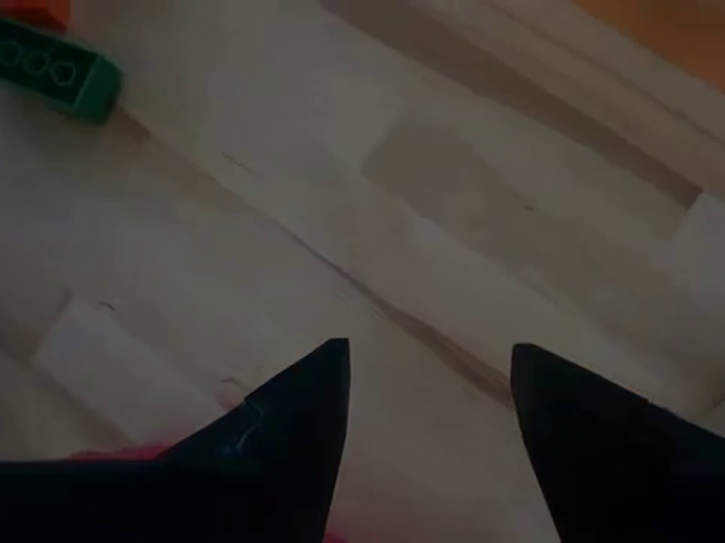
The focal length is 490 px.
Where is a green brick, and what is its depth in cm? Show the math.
Pixel: (27, 58)
Endpoints: (36, 94), (60, 39)
Apparent size = sqrt((60 - 36)^2 + (94 - 39)^2) = 60 px
Real size ≈ 3.1 cm
Distance = focal length * real size / apparent size = 490 * 3.1 / 60 = 25.3 cm
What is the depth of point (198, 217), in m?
0.26
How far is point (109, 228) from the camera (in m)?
0.26
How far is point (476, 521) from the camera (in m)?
0.24
